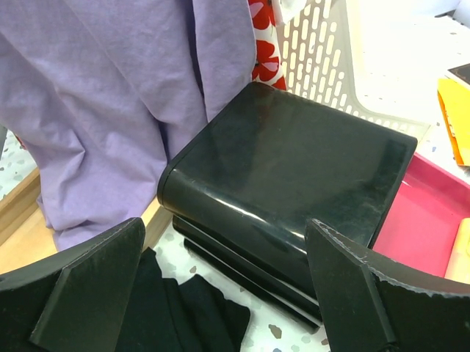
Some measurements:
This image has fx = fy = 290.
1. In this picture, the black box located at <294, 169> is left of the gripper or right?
right
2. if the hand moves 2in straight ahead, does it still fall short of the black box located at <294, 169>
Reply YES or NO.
YES.
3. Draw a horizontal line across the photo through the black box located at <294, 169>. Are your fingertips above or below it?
Below.
